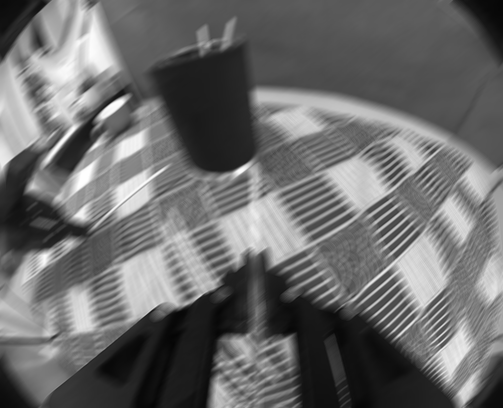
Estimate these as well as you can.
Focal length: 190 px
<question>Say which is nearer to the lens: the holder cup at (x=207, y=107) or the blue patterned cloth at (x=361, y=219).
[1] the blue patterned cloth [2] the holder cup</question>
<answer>2</answer>
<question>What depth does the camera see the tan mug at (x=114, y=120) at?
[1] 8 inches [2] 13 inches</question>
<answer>2</answer>
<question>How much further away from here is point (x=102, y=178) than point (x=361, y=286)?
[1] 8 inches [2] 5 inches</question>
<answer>2</answer>
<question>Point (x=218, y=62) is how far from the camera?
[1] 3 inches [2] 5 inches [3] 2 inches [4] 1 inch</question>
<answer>2</answer>
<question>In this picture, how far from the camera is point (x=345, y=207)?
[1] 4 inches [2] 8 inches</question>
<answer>2</answer>
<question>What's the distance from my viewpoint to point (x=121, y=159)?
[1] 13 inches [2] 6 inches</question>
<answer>1</answer>
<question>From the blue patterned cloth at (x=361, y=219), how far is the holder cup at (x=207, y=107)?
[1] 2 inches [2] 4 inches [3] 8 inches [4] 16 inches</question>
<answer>3</answer>
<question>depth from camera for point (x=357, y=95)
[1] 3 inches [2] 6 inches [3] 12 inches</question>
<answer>3</answer>
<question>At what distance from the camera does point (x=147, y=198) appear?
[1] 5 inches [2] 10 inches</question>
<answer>2</answer>
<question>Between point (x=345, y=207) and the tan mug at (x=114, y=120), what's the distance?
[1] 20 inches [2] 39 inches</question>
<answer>1</answer>
